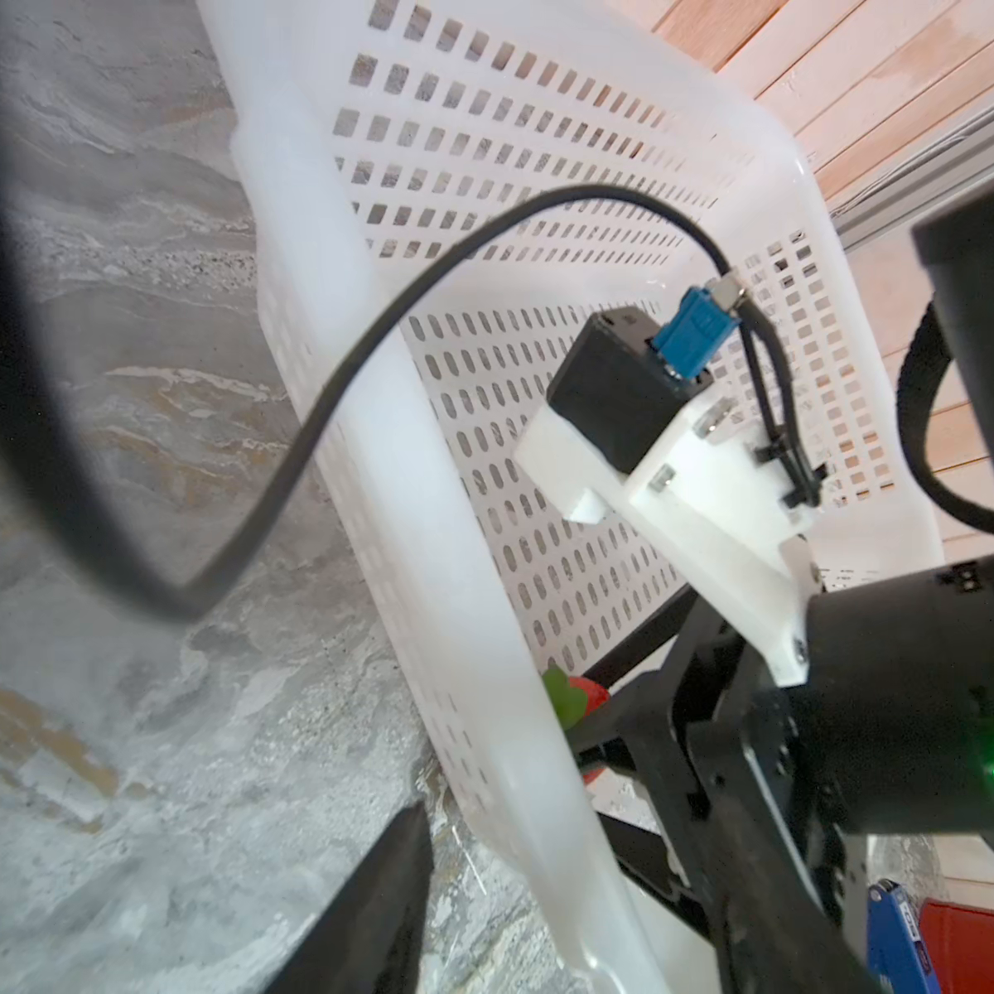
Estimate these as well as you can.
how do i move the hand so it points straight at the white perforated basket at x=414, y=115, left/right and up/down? Roughly 4.8 centimeters to the left and 11.2 centimeters up.
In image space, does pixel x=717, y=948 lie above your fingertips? No.
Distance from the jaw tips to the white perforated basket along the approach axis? 14.2 centimeters in the pointing direction.
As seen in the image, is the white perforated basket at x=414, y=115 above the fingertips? Yes.
